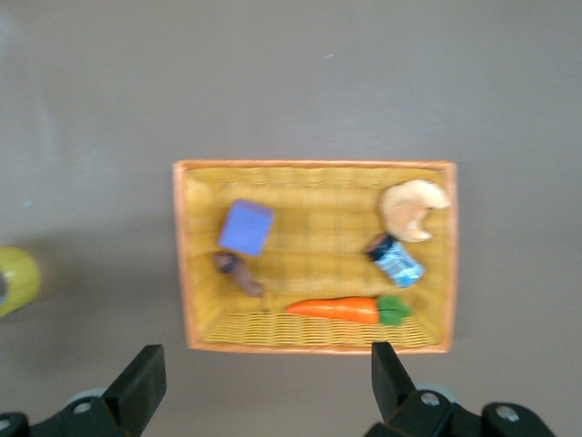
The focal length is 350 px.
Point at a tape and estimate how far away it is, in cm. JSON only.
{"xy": [14, 279], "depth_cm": 54.9}
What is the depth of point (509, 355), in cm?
58.9
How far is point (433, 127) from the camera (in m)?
0.546
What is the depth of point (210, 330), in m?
0.550
